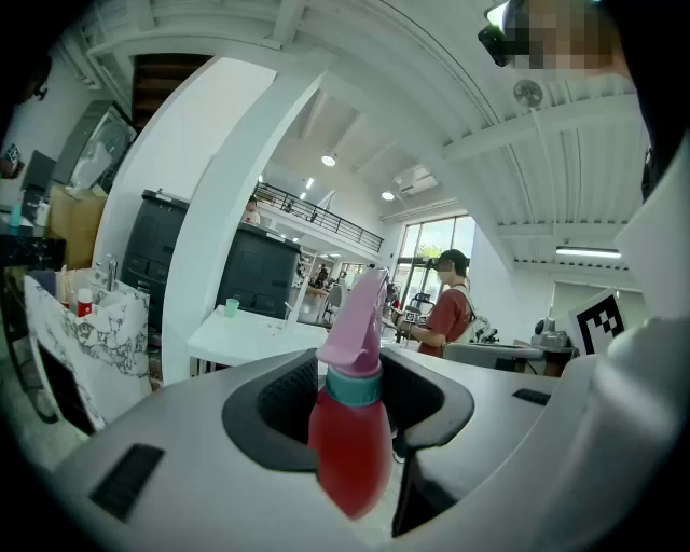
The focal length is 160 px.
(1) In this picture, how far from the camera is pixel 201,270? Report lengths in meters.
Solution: The depth is 0.606 m.
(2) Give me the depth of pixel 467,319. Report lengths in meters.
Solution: I'd estimate 0.876 m.
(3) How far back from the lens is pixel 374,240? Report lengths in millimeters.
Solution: 7616 mm, roughly.
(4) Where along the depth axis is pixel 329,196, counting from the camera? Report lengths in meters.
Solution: It's roughly 6.478 m from the lens.
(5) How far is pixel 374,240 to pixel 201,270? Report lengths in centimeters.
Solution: Just about 747.0 cm.
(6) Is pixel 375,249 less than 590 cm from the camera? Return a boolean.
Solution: False
